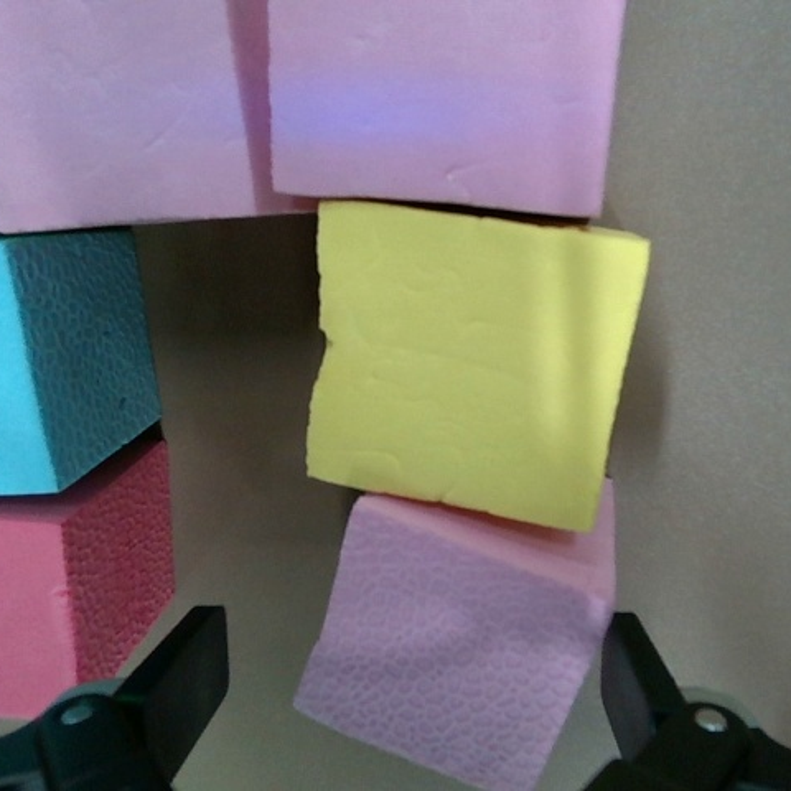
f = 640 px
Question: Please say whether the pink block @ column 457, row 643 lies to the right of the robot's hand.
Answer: yes

